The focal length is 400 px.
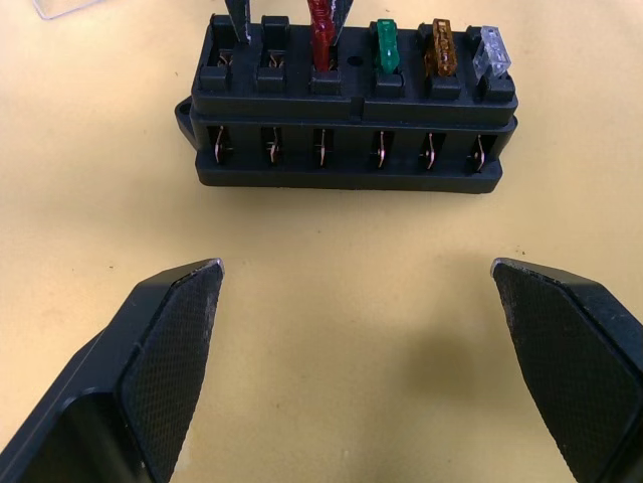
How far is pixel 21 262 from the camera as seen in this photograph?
0.115 m

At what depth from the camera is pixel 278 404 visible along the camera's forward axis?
9.9 centimetres

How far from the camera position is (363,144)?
115mm

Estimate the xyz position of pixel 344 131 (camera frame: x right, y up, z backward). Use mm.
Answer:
(7, 30, -111)

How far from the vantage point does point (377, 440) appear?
0.311ft

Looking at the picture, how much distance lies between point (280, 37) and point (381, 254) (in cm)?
7.0

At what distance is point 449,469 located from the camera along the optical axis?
0.092m

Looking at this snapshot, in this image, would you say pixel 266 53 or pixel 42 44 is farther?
pixel 42 44

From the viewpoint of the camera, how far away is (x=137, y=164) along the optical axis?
0.130 meters

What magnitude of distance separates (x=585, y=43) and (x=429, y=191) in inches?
4.00

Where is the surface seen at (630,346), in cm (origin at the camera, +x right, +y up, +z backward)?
(4.8, -1.7, -6.0)

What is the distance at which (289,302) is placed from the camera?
111 millimetres

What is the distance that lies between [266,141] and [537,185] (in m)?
0.088

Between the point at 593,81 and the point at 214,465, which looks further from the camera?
the point at 593,81

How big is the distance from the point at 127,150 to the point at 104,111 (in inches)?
0.83

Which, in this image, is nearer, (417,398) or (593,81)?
(417,398)

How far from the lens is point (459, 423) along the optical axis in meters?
0.096

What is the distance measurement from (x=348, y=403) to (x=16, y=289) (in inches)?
3.87

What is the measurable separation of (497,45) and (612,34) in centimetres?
9.3

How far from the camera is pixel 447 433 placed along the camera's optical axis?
95mm

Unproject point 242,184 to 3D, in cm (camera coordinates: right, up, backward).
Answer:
(-2.5, 1.7, -12.5)
